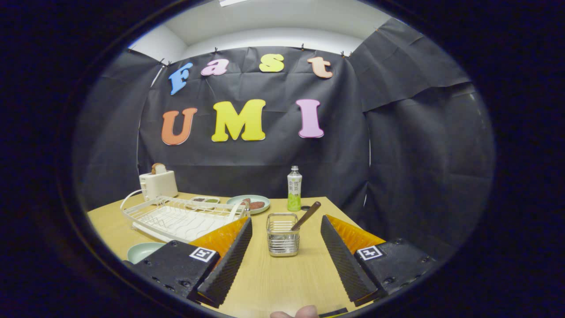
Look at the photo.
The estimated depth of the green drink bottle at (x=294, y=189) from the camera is 57.2 cm.
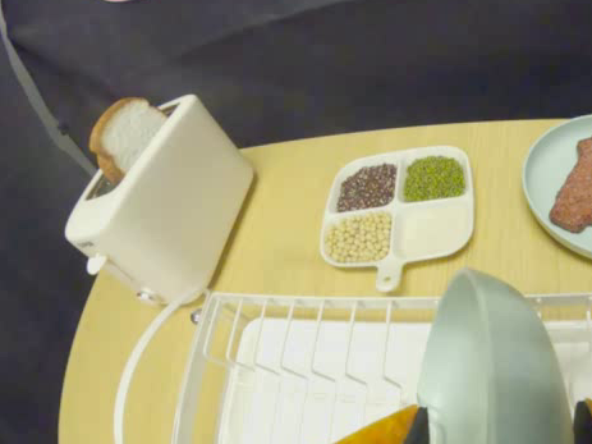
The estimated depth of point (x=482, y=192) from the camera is 40.5 cm.
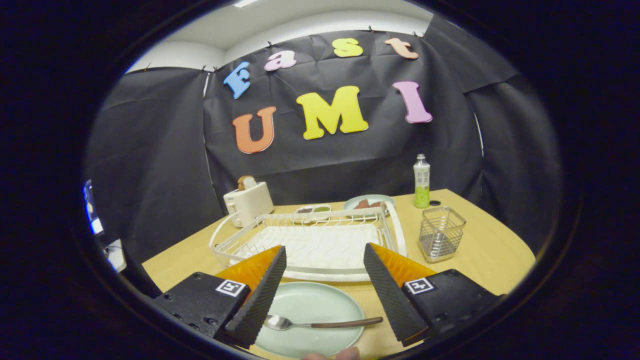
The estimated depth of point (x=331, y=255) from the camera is 34.8 cm.
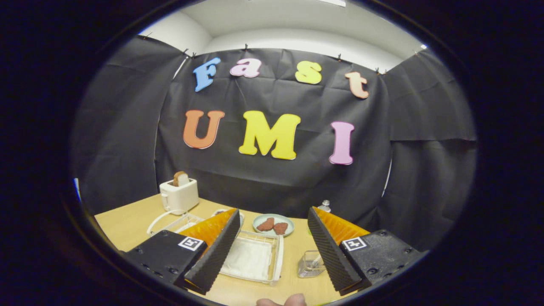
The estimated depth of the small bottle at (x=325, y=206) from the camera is 52.7 cm.
